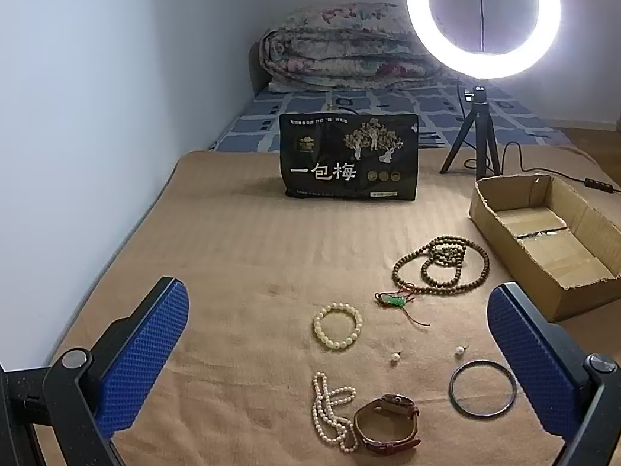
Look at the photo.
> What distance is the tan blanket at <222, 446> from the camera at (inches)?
10.0
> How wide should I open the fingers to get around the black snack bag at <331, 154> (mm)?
144
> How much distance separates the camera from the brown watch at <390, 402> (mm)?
284
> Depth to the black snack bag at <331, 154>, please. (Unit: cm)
61.8
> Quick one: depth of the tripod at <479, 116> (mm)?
602
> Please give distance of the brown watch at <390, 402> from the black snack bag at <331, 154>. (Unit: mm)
418
